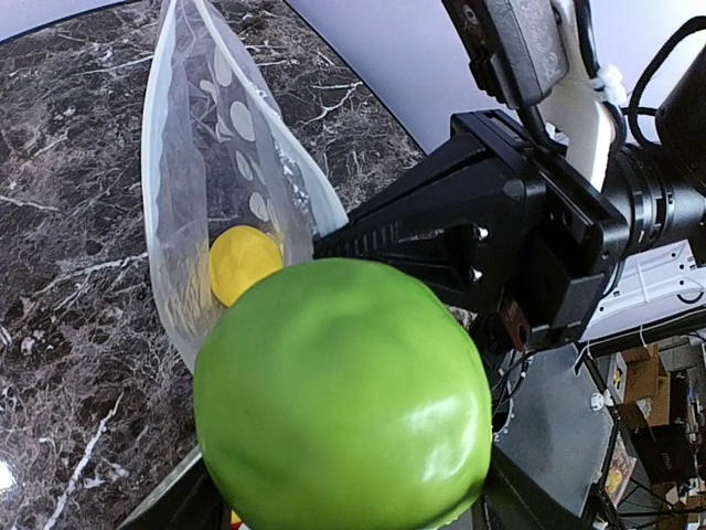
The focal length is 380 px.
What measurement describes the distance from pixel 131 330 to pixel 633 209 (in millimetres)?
369

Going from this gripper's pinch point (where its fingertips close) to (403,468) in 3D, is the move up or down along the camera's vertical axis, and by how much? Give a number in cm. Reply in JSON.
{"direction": "up", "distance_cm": 1.9}

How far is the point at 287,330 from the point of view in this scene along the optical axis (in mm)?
69

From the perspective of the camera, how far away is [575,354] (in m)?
0.68

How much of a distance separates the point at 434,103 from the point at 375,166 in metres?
0.20

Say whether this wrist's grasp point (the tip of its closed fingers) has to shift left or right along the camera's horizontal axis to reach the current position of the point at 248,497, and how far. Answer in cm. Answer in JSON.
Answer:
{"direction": "left", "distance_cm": 2.1}

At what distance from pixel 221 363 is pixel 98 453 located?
0.29m

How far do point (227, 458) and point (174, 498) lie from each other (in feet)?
0.06

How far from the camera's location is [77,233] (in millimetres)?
299

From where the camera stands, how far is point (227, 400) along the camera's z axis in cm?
6.7

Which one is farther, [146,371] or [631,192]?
[146,371]

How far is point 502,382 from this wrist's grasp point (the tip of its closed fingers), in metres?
0.51

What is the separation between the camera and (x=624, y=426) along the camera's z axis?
7.872 ft

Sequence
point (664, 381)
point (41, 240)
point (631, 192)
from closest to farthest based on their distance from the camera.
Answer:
point (631, 192) → point (41, 240) → point (664, 381)

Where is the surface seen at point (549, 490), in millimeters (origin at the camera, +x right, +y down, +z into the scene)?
(361, 392, 513)

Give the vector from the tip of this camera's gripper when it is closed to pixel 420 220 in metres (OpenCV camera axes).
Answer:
(0.025, -0.070, 0.038)

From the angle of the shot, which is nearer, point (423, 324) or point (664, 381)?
point (423, 324)

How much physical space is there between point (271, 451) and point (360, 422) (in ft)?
0.06

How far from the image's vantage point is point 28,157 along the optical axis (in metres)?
0.29

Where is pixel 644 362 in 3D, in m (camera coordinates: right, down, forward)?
(2.522, 0.804, 2.400)

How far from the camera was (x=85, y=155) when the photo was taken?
324 mm

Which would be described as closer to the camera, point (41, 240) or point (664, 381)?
point (41, 240)

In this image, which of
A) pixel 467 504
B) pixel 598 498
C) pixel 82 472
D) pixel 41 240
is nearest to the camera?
pixel 467 504

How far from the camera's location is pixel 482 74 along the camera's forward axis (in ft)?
0.36

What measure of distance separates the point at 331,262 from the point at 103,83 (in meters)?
0.45

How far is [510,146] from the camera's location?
13.5 cm

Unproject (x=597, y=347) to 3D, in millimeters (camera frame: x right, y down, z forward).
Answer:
(536, 170, 664)
